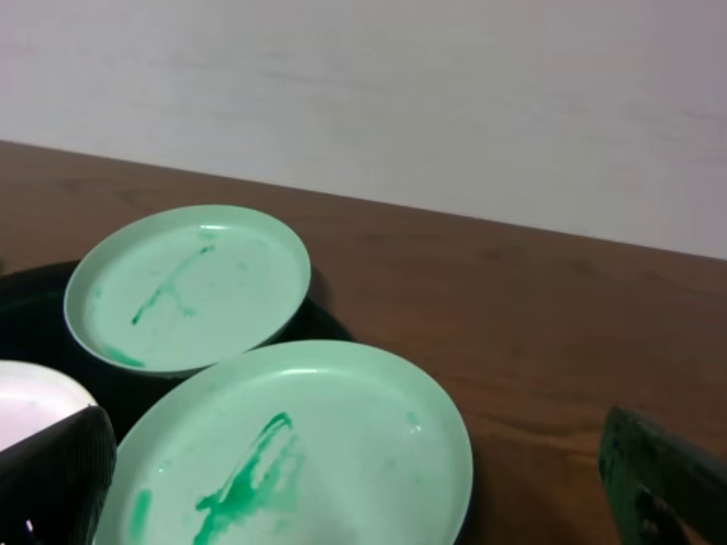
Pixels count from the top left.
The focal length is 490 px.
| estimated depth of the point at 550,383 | 353 millimetres |
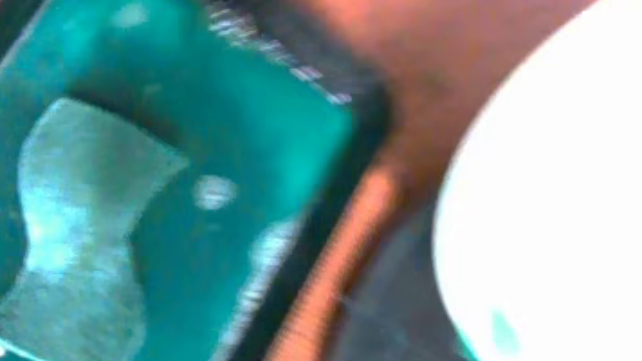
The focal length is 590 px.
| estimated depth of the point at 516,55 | 411 millimetres |
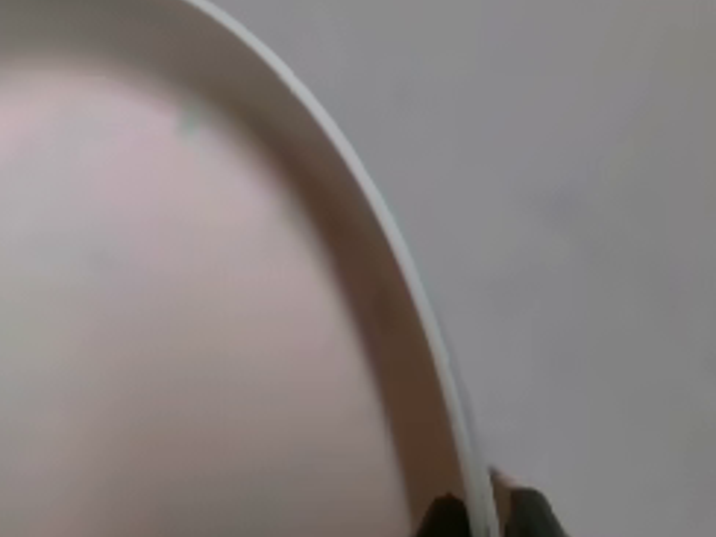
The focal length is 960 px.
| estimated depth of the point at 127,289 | 140 millimetres |
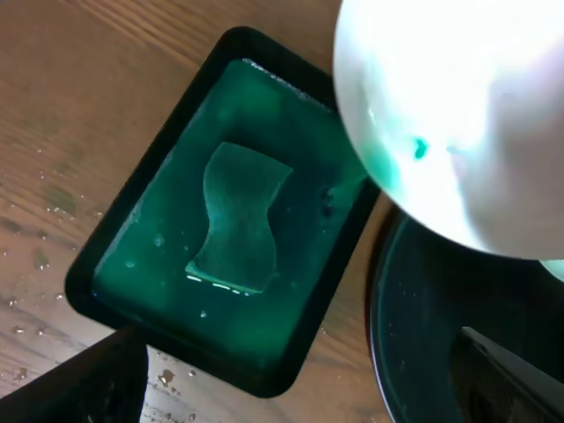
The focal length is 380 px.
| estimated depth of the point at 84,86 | 333 millimetres |
